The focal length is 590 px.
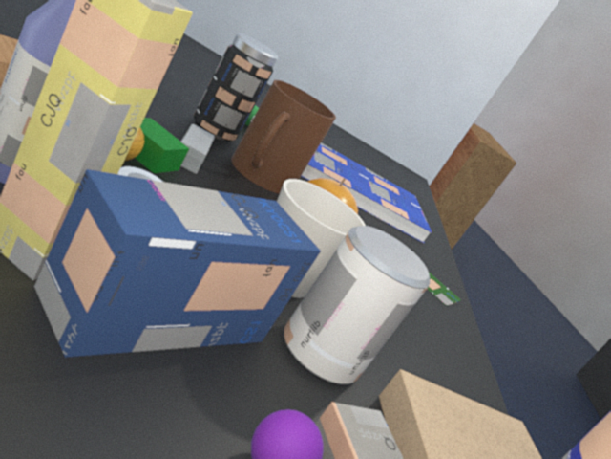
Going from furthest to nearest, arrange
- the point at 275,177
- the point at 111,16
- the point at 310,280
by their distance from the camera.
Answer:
the point at 275,177, the point at 310,280, the point at 111,16

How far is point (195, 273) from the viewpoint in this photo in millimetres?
365

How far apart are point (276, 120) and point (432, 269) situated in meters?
0.315

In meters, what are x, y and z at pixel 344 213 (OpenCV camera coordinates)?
(0.038, -0.015, 0.579)

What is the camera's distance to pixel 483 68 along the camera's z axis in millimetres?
1219

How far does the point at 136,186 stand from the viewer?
0.361 meters

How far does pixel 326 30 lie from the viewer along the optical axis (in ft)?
3.998

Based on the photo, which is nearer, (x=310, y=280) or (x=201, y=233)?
(x=201, y=233)

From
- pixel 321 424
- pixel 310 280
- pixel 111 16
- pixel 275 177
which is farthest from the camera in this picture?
pixel 275 177

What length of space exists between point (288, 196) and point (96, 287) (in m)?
0.222

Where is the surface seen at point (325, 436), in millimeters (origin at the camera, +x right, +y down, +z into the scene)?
(13, 134, 382)

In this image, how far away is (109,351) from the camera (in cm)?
36.5

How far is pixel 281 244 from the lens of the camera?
0.402m

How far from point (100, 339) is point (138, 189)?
9.3cm

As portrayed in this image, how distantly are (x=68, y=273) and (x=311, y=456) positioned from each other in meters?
0.178

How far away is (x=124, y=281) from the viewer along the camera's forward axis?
0.334 meters

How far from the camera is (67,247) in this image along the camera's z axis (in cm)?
35.5

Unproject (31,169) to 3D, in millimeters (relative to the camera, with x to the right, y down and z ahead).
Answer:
(-170, -37, 368)

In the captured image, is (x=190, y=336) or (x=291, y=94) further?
(x=291, y=94)

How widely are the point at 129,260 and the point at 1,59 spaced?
0.899ft

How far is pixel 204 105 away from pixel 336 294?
0.440 m

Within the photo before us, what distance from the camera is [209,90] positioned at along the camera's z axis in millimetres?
787

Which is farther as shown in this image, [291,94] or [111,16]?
[291,94]
